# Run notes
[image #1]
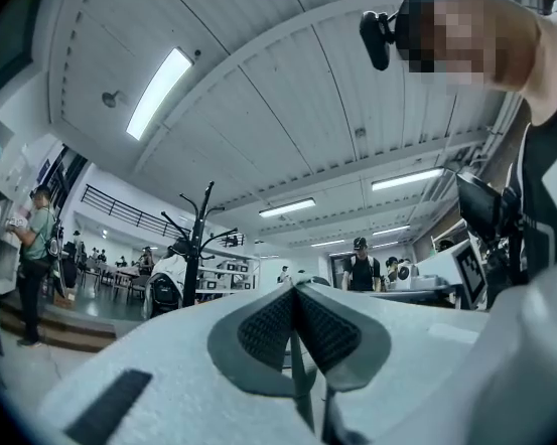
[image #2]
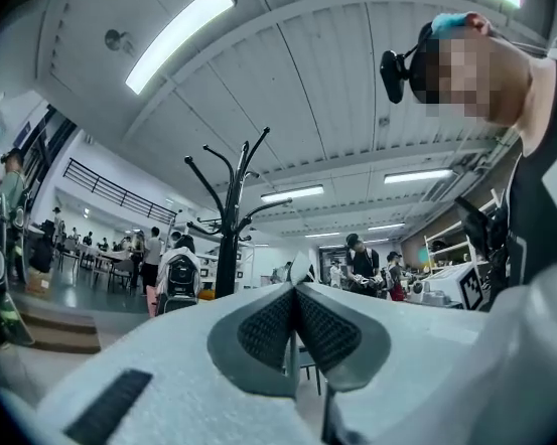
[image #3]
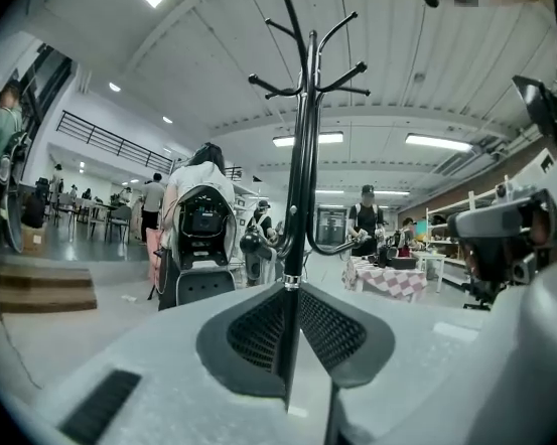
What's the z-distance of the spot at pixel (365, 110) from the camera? 1.63 m
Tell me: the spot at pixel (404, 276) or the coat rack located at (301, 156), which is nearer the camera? The coat rack located at (301, 156)
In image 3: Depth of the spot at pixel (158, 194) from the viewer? 3.04 m
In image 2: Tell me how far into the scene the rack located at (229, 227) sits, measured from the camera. 0.46 m
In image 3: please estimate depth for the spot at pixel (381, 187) 4.16 m
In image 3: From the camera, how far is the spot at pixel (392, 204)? 4.64 m
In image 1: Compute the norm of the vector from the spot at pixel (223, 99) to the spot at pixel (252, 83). 0.37 m
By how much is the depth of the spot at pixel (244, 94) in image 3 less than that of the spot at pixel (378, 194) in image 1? 1.18 m
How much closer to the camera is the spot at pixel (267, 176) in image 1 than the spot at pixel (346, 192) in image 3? 1.77 m
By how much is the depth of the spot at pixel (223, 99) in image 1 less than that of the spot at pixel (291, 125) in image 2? 0.38 m
